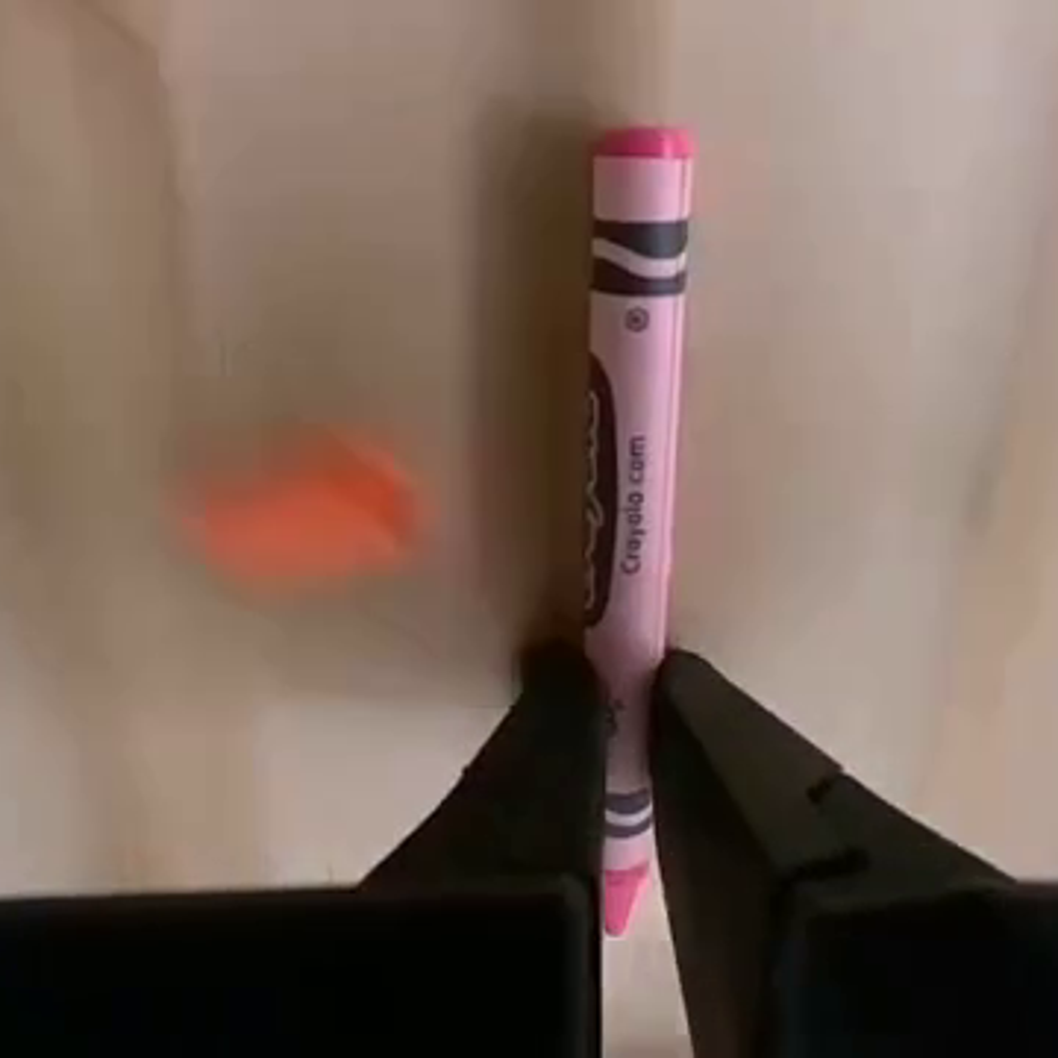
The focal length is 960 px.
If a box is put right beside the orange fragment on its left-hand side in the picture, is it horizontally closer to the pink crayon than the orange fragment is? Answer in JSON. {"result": "no"}
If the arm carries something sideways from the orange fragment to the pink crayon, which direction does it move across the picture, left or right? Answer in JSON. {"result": "right"}
